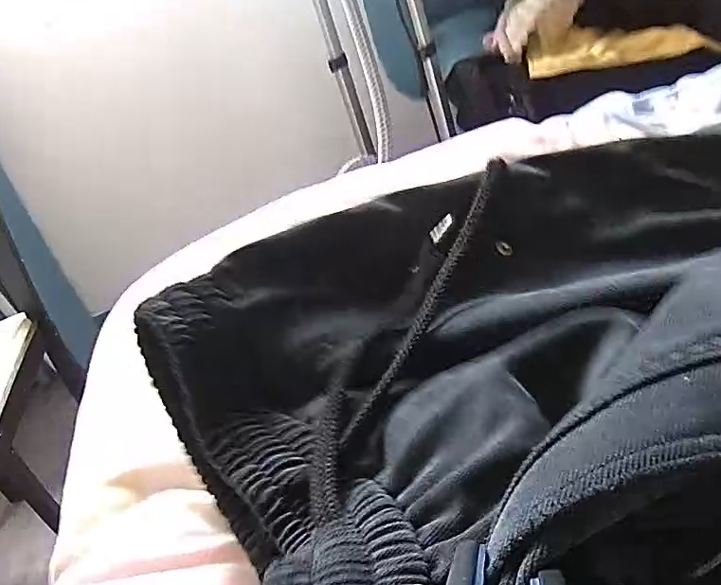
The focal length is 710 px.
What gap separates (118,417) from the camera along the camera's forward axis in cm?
41.6

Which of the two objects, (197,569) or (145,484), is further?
(145,484)

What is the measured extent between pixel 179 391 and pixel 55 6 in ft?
4.967

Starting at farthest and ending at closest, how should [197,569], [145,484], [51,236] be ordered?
[51,236]
[145,484]
[197,569]

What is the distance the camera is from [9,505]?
143.3 centimetres

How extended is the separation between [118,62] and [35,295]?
62.6 cm

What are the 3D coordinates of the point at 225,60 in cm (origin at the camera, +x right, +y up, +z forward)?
(-32.9, 54.5, 158.8)

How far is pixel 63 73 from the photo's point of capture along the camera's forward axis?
5.088 feet

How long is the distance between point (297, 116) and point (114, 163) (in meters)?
0.465

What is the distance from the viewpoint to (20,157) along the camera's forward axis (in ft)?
5.341

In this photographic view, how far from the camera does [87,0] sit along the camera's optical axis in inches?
58.40

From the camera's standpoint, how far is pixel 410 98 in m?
1.396

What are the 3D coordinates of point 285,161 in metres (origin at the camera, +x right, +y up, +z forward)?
(-0.191, 0.324, 1.736)

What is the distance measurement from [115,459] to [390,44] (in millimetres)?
1135

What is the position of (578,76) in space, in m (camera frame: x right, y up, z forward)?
(0.354, 0.378, 1.135)

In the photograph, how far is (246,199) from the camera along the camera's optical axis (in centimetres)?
177.3

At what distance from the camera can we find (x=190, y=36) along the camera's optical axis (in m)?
1.556

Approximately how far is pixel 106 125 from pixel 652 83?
122.5cm

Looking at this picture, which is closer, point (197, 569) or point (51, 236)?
point (197, 569)

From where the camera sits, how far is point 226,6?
1.528 m

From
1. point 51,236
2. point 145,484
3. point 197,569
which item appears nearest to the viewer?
point 197,569

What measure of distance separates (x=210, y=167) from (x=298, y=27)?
39.8 cm

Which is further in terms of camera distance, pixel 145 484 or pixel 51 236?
pixel 51 236
